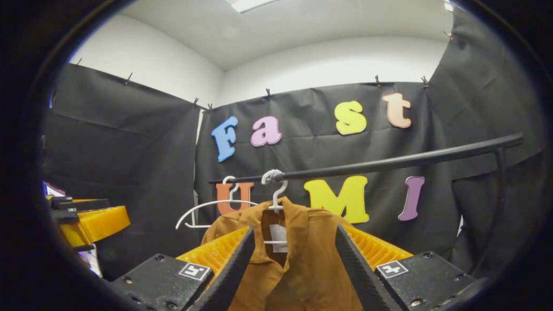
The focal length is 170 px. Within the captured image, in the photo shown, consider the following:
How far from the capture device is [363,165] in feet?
0.695

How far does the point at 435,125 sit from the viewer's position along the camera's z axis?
76.0cm

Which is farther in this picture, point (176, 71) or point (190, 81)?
point (190, 81)

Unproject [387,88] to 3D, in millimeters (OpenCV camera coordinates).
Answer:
(784, -565, 948)

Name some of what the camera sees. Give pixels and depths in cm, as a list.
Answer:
- clothes rail [391, 163]: 18.1 cm

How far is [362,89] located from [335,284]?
4.008ft

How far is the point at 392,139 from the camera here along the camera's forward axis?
83.1 centimetres

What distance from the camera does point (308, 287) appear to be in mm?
260

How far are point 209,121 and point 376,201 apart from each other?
1.319 m

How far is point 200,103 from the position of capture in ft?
4.362

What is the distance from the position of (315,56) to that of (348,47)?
0.453m

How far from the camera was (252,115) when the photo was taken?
1163mm

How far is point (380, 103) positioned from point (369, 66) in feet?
2.718

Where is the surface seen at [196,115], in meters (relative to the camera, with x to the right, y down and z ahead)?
(-0.634, -0.363, 1.218)

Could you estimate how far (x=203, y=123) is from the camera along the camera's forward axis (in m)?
1.275

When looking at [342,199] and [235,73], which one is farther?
[235,73]

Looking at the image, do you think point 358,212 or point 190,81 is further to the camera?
point 190,81

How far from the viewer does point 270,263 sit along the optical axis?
0.902ft
